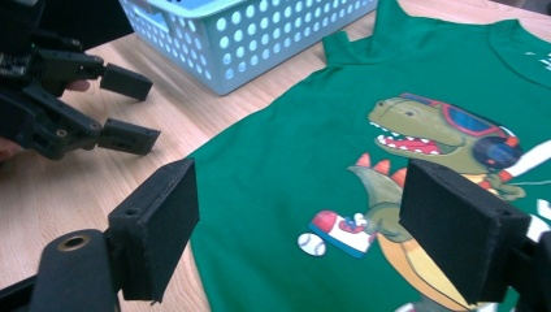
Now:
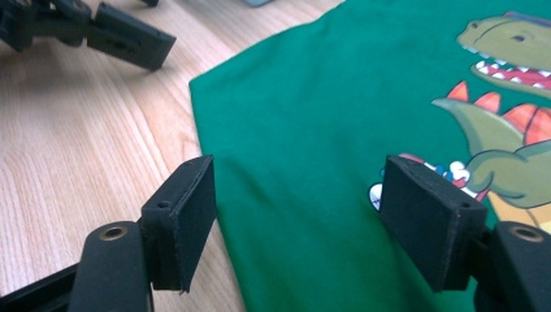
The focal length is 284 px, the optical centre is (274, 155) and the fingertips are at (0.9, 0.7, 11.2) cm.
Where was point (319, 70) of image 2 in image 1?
[268, 149]
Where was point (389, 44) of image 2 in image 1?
[318, 124]
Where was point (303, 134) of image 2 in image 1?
[254, 201]
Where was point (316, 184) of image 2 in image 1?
[261, 237]
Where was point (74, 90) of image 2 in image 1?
[88, 174]
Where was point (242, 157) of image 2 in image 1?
[212, 223]
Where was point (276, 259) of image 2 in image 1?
[235, 291]
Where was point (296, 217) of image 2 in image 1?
[248, 262]
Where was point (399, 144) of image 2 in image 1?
[321, 203]
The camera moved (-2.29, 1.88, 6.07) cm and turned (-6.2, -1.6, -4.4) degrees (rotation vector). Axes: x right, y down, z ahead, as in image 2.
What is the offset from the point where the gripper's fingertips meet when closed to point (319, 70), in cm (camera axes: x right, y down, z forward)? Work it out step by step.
Same point in image 1: (268, 149)
Lens distortion: small
Corrected for the turn = (268, 149) rotated by (6.2, 1.6, 4.4) degrees = (278, 118)
Shift in y = 118 - 70 = 48 px
Pixels from centre = 118 - 155 = -37 px
Depth = (focal length * move down - pixels from centre * move ahead) / shift = (284 * 1.88 - (-37) * 6.07) / 48 = (533.92 - (-224.59)) / 48 = 758.51 / 48 = 15.8 cm
Right of the camera = (x - centre x) * depth / focal length = (319 - 274) * 15.8 / 284 = 2.5 cm
Down from the camera = (y - centre y) * depth / focal length = (70 - 155) * 15.8 / 284 = -4.7 cm
From the fingertips = (right, down, depth) - fingertips = (2.5, -4.7, 15.8) - (0.9, 0.7, 11.2) = (1.6, -5.4, 4.6) cm
Between the fingers? no
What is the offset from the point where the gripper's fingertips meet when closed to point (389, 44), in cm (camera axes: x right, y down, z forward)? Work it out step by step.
Same point in image 1: (318, 124)
Lens distortion: small
Corrected for the turn = (318, 124) rotated by (6.2, 1.6, 4.4) degrees = (330, 96)
Shift in x = 330 - 389 = -59 px
Pixels from centre = 330 - 274 = 56 px
Depth = (focal length * move right - pixels from centre * move ahead) / shift = (284 * (-2.29) - 56 * 6.07) / (-59) = (-650.36 - 339.92) / (-59) = -990.28 / (-59) = 16.8 cm
Right of the camera = (x - centre x) * depth / focal length = (389 - 274) * 16.8 / 284 = 6.8 cm
Down from the camera = (y - centre y) * depth / focal length = (44 - 155) * 16.8 / 284 = -6.6 cm
From the fingertips = (right, down, depth) - fingertips = (6.8, -6.6, 16.8) - (0.9, 0.7, 11.2) = (5.9, -7.3, 5.6) cm
Between the fingers? no
